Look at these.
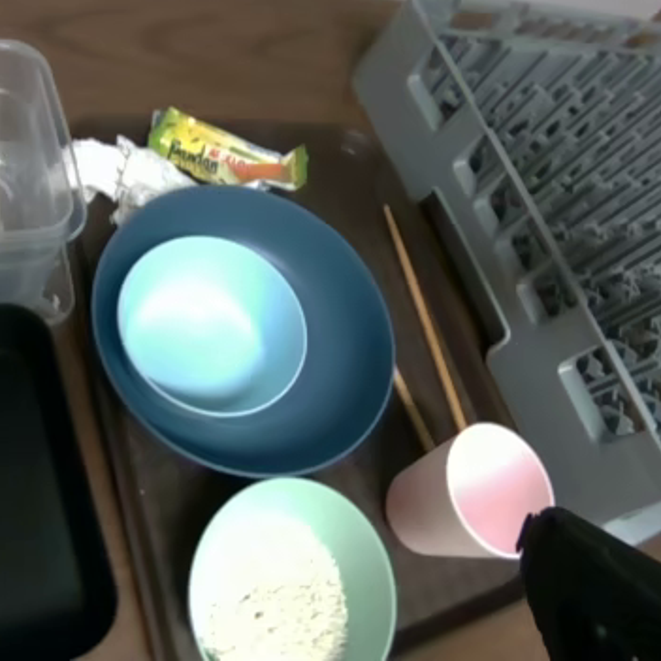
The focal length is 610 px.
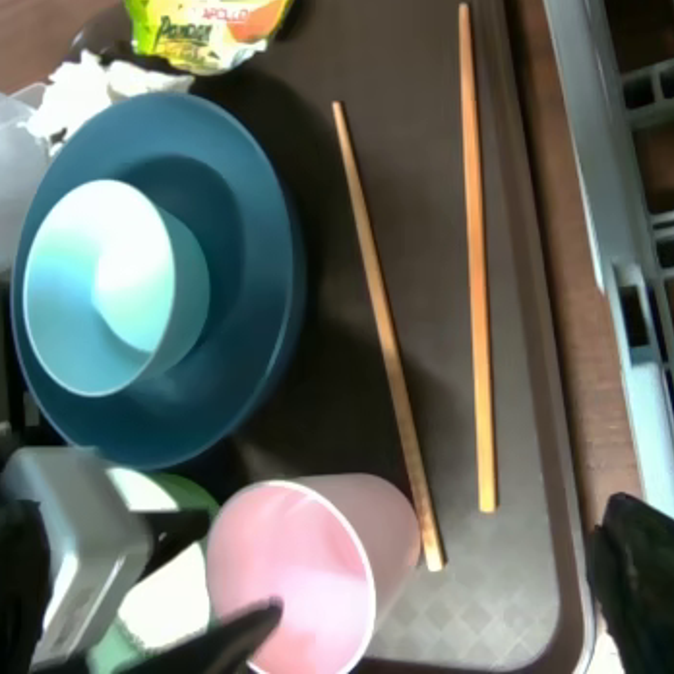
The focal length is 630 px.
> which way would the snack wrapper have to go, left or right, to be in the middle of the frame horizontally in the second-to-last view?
Right.
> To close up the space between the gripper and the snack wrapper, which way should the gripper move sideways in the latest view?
Left.
